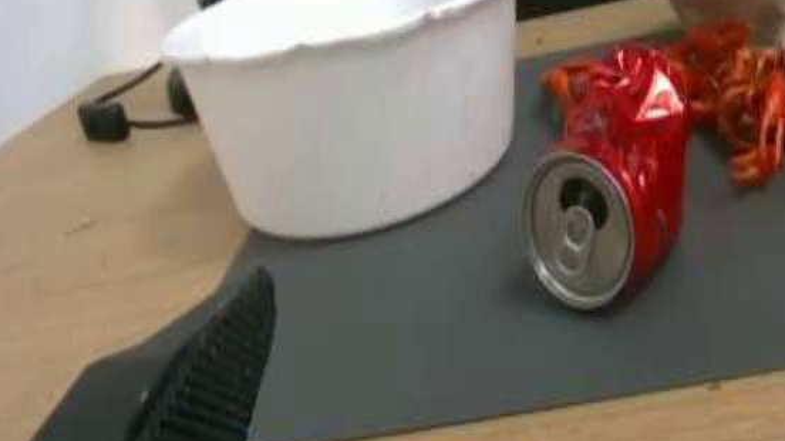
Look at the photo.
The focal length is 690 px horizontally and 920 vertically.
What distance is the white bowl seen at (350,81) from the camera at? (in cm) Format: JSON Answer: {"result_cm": 35.2}
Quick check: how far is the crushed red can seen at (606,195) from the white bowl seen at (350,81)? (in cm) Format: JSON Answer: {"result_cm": 14.4}
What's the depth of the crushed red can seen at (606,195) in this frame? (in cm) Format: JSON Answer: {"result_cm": 28.5}
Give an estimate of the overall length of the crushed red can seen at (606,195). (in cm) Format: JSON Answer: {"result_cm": 12.9}
